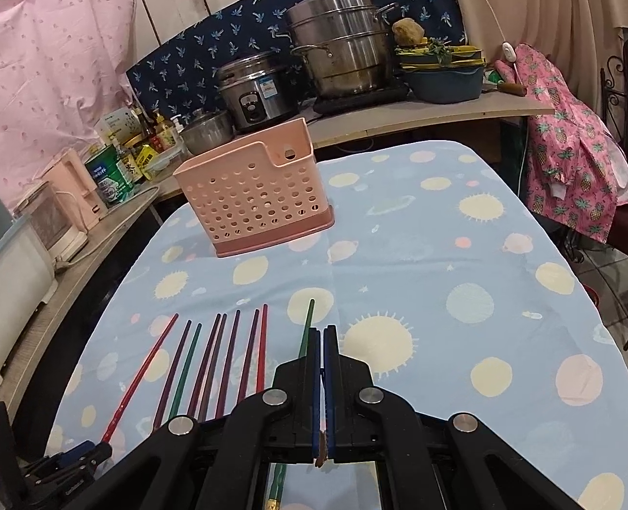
nearest to cam (the pink perforated utensil holder @ column 252, row 195|the rice cooker @ column 255, row 95): The pink perforated utensil holder
point column 360, row 90 observed depth: 0.752 m
less depth (point column 426, row 28 vs the steel steamer pot @ column 345, row 44): The steel steamer pot @ column 345, row 44
greater camera distance (point column 336, row 420, point column 138, row 279): Point column 138, row 279
point column 185, row 278 observed depth: 0.421 m
more distant of point column 454, row 221 / point column 165, row 185: Point column 165, row 185
